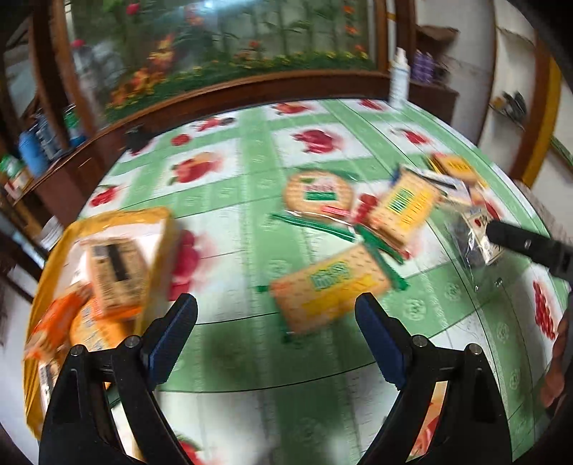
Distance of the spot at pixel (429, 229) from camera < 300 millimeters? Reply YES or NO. YES
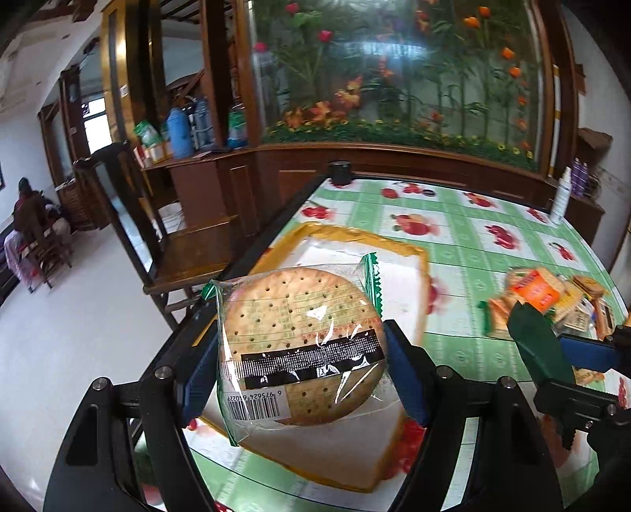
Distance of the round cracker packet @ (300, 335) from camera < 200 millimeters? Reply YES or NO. YES
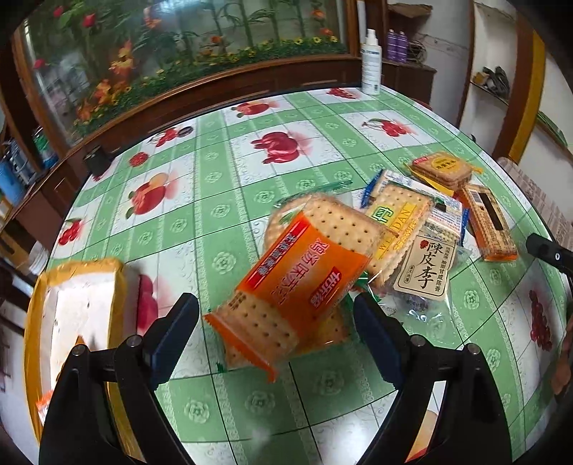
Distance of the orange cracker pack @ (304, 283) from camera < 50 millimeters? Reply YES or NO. NO
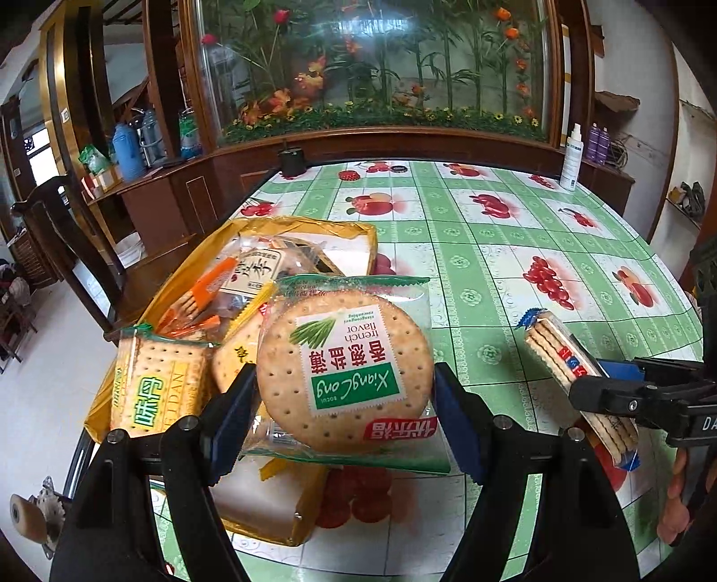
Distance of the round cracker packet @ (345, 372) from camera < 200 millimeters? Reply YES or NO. YES
